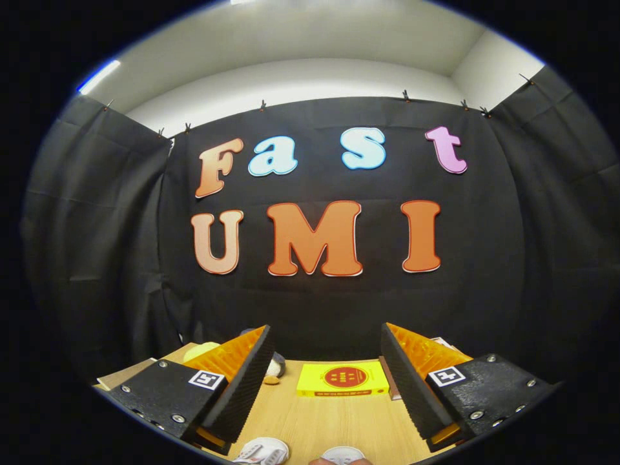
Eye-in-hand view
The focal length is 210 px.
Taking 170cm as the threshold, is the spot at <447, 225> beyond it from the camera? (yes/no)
no
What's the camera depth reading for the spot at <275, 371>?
50.1cm
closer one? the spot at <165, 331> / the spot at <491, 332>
the spot at <491, 332>
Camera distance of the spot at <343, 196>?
80.5cm
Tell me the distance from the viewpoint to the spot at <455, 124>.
78.6cm
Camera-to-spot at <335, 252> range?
77.3cm
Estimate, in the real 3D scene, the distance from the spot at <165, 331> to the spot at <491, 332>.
165.5cm
